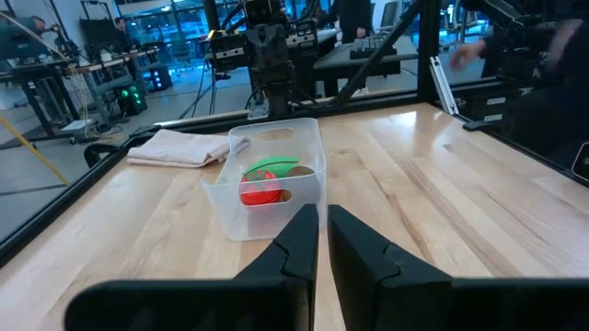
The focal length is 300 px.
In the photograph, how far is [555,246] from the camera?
0.28 m

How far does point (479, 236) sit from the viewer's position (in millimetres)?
308

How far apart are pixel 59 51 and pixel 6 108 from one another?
1.12m

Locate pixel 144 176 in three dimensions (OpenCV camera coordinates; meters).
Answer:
(-0.288, 0.016, 0.558)

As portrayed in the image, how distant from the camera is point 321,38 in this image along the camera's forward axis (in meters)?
1.18

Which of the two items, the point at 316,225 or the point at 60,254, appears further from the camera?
the point at 60,254

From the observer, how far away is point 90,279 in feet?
1.07

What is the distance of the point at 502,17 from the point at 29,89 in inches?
179.53

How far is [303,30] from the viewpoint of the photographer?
514mm

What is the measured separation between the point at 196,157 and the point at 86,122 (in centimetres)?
412.8

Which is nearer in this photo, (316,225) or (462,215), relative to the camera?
(316,225)

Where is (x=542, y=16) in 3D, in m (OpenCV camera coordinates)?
(0.571, -0.355, 0.686)

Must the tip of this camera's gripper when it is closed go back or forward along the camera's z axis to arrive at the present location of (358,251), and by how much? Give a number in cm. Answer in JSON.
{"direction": "back", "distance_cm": 3.9}

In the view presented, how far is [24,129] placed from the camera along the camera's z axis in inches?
151.14

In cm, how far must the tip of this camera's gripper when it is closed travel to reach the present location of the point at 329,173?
36.9

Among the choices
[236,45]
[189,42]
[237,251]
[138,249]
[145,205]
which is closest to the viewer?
[237,251]

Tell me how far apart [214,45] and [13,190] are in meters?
3.33

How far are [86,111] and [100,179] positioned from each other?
413.9cm

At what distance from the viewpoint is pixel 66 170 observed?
2990mm

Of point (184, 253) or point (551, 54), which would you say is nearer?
point (184, 253)

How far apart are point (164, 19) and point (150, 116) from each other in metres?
1.51

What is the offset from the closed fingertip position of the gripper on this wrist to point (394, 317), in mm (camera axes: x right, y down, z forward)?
(7, 7, -57)

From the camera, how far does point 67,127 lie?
3.79m

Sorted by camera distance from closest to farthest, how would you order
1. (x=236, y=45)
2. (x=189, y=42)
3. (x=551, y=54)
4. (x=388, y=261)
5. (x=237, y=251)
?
(x=388, y=261), (x=237, y=251), (x=236, y=45), (x=551, y=54), (x=189, y=42)

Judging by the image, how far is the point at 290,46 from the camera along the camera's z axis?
52.7 centimetres

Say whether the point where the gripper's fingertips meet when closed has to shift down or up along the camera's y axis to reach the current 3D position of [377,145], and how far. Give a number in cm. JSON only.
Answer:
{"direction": "up", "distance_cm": 6.1}

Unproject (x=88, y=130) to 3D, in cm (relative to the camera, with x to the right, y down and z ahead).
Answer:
(-268.1, -49.7, 380.2)
